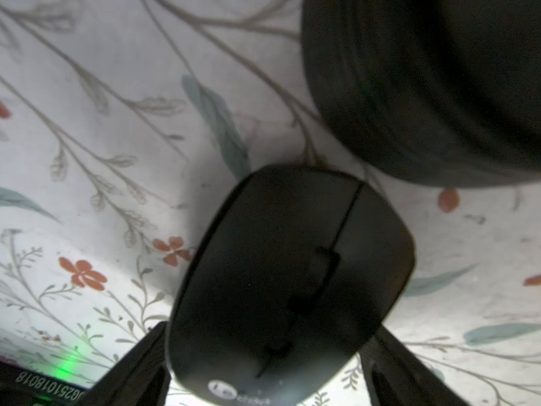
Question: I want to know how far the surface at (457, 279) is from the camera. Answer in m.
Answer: 0.081

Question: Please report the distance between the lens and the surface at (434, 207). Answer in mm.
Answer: 66

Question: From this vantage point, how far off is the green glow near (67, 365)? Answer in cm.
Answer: 13.8

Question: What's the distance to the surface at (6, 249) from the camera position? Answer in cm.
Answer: 8.7

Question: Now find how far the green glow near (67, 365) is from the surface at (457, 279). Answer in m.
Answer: 0.213

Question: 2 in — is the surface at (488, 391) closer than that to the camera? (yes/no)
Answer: No.

